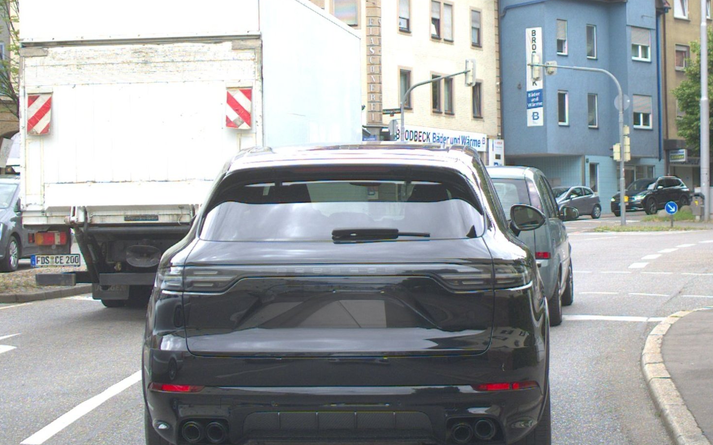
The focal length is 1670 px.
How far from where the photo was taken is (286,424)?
735 cm

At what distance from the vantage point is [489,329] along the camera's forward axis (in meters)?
7.41

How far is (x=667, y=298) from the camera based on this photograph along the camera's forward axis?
66.1 feet

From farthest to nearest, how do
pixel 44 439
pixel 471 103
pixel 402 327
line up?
pixel 471 103 → pixel 44 439 → pixel 402 327

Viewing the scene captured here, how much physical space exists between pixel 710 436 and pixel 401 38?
197 ft

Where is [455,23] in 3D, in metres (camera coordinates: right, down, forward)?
(4.29, -8.62, 72.67)

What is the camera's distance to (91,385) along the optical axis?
39.2 feet

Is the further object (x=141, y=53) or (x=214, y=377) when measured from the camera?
(x=141, y=53)

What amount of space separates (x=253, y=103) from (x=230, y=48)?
0.61m

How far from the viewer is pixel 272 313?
7429mm

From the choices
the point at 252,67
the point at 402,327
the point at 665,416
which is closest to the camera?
the point at 402,327

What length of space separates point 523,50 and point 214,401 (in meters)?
70.9

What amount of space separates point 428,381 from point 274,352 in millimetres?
695

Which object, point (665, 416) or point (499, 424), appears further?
point (665, 416)

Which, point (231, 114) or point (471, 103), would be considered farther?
point (471, 103)

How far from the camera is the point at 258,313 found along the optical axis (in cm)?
732

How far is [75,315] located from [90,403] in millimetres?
7351

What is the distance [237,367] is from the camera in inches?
294

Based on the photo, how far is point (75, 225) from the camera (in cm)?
1671

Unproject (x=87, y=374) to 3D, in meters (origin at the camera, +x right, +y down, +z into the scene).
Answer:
(-2.06, 1.15, 12.82)

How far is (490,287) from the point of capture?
294 inches

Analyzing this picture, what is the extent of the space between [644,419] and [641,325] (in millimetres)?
6469

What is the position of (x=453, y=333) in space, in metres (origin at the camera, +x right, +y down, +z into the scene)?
(0.42, 0.49, 7.33)
